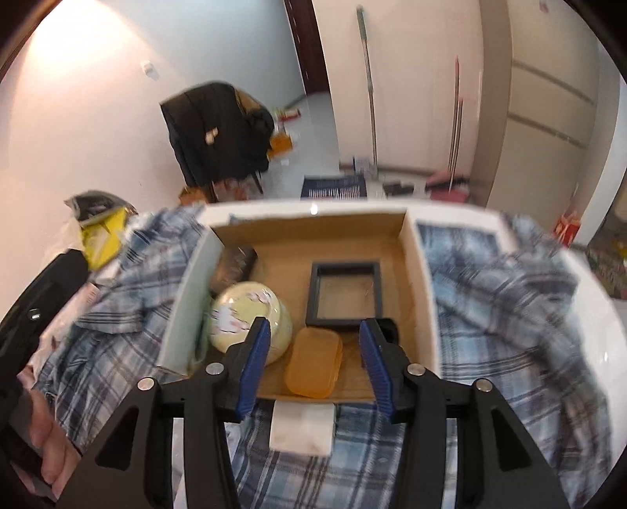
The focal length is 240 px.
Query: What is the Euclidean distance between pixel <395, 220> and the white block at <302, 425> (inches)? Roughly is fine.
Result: 9
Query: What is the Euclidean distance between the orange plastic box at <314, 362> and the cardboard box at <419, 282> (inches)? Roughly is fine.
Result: 5
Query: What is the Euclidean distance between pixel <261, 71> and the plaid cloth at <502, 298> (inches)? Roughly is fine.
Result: 132
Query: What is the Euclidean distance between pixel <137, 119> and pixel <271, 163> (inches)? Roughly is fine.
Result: 48
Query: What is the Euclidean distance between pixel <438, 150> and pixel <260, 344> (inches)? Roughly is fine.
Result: 64
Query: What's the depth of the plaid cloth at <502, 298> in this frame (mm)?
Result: 177
